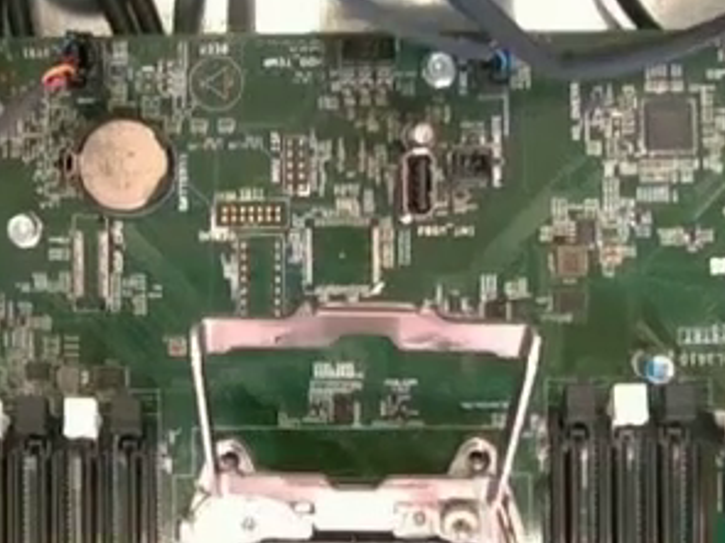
<question>Tell me how far it is between point x=593, y=158 and point x=11, y=355.
[1] 13.9 cm [2] 7.8 cm</question>
<answer>1</answer>
<question>What is the depth value of point x=593, y=158?
[1] 22.1 cm [2] 39.4 cm [3] 12.4 cm</question>
<answer>1</answer>
<question>Please determine how far apart point x=507, y=175 and point x=99, y=490 are.
[1] 11.5 cm [2] 25.9 cm [3] 17.2 cm [4] 7.6 cm</question>
<answer>1</answer>
<question>Estimate depth: point x=406, y=92.
[1] 22.0 cm [2] 15.0 cm [3] 10.3 cm</question>
<answer>1</answer>
<question>Could you check if point x=672, y=490 is closer to the camera than 38 cm?
[1] No [2] Yes</question>
<answer>2</answer>
<question>Looking at this photo, what's the depth of point x=99, y=490?
[1] 76.7 cm [2] 144.9 cm [3] 21.5 cm [4] 40.6 cm</question>
<answer>3</answer>
<question>Give me the depth of point x=544, y=509.
[1] 22.1 cm [2] 60.8 cm [3] 36.7 cm</question>
<answer>1</answer>
